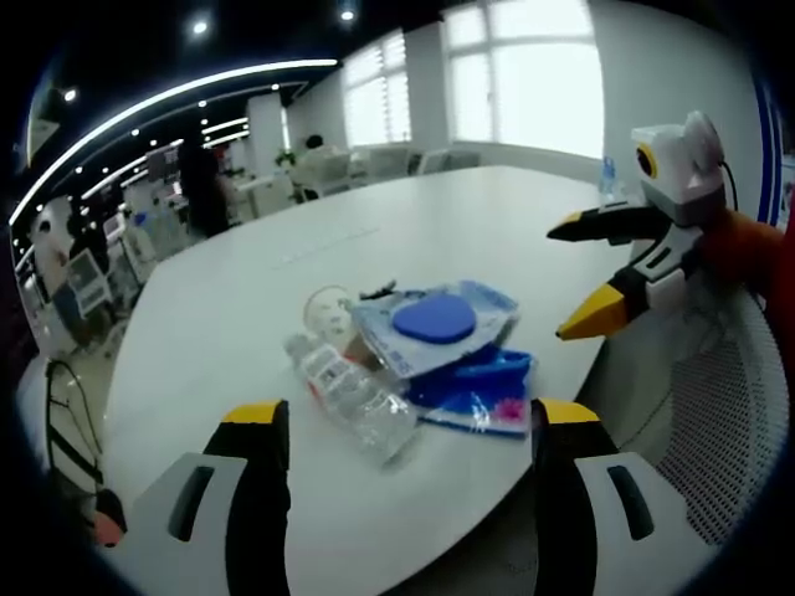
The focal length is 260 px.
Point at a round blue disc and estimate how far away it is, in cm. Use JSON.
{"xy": [435, 320], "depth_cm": 29.1}
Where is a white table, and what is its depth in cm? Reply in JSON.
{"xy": [236, 286], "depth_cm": 47.8}
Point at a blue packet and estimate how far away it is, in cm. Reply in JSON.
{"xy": [482, 395], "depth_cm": 23.1}
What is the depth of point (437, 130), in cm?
267.6
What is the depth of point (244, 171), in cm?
448.5
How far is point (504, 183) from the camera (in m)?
1.185
